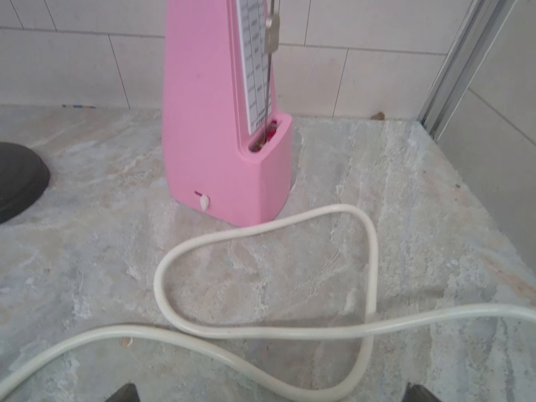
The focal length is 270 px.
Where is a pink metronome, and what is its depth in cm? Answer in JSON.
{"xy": [226, 111], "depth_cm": 19.2}
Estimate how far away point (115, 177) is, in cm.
28.7
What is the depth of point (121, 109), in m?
0.377
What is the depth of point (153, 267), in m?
0.221
